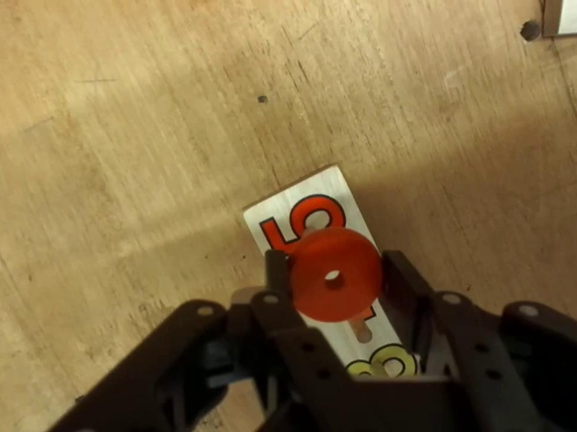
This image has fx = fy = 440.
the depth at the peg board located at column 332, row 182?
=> 22.9 centimeters
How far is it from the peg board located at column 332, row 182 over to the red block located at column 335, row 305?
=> 8.2 centimeters
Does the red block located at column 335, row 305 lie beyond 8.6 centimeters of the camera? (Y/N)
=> Y
